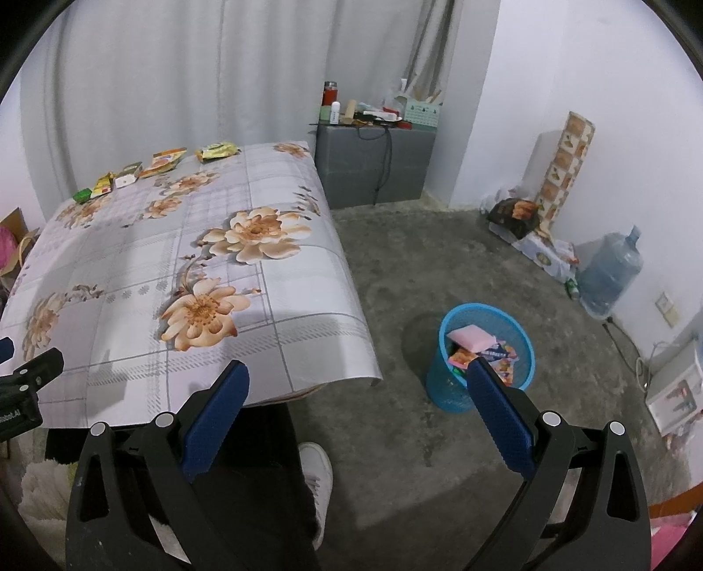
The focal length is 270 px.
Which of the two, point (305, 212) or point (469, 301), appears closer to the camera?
point (305, 212)

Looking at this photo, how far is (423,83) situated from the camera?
1.142m

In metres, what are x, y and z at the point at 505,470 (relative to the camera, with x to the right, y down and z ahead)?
(0.410, 0.496, 0.531)

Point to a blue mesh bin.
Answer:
[486, 351]

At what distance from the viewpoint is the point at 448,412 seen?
0.656m

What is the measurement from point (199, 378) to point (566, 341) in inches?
46.78

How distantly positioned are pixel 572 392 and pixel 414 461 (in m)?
0.641

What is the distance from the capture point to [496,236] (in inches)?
50.59

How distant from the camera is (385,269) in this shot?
3.336 ft

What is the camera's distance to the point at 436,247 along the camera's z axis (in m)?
1.148

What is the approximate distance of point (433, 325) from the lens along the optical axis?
85.3 cm

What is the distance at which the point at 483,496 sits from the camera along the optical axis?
0.485 metres

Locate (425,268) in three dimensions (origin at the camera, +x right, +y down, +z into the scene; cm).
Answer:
(27.6, -8.0, 104.4)

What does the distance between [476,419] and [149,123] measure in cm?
155.3

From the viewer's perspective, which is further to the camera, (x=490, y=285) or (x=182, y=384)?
(x=490, y=285)

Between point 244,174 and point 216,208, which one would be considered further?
point 244,174

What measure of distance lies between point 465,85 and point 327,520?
173.1 cm

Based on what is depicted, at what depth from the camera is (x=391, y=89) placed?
1151 millimetres
